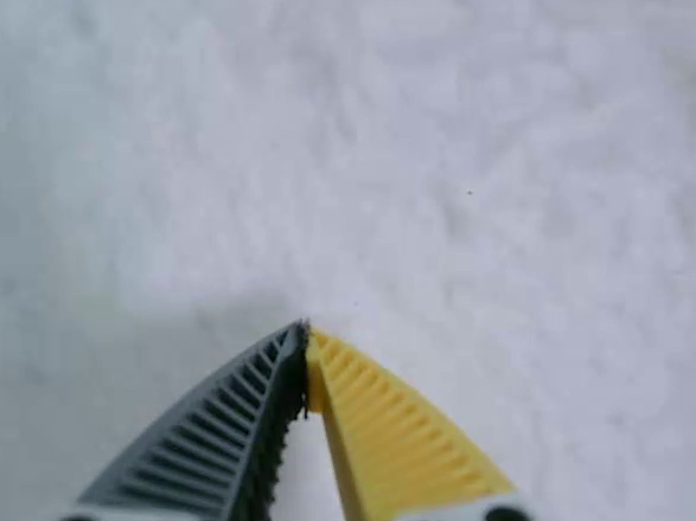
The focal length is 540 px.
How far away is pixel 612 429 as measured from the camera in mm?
132

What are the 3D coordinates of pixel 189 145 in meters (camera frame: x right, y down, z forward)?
(-0.041, -0.030, 0.137)

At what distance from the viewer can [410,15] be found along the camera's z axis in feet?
0.455

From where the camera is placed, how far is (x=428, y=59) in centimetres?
13.8

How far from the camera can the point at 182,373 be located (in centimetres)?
13.3

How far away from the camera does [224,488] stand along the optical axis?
0.081m

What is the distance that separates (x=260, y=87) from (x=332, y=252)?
0.047 meters

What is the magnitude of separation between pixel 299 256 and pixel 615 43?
0.097 metres

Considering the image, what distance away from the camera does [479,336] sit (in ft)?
0.438

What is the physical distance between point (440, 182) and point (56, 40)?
10.7 centimetres

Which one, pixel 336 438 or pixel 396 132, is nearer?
pixel 336 438

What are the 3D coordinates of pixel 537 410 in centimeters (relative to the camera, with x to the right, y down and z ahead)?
(4.6, 3.6, 13.3)

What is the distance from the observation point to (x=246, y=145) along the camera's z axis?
5.38 inches

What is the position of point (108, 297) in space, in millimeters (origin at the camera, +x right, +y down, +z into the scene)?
(-60, 9, 134)

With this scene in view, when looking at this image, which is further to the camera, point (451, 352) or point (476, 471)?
point (451, 352)

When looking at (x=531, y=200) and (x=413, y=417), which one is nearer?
(x=413, y=417)

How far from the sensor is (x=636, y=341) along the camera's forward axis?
13.4cm

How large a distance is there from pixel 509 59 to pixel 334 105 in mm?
46

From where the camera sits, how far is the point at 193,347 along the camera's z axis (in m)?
0.133

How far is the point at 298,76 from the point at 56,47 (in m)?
0.064
